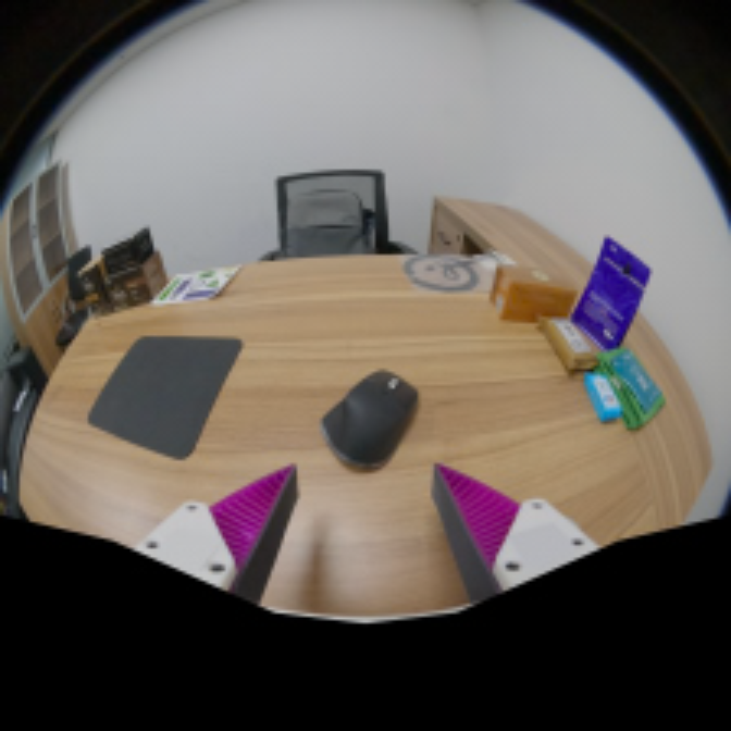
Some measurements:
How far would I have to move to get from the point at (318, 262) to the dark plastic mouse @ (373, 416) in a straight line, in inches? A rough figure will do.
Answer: 18
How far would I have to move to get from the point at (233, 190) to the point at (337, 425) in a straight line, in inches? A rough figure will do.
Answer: 68
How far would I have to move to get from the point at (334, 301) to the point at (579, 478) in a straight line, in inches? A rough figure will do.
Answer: 18
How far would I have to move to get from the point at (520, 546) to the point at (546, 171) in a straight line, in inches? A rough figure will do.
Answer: 57
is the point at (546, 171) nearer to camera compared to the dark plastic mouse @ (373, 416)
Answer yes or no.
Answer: No
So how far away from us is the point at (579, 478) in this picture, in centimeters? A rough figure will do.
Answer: 24
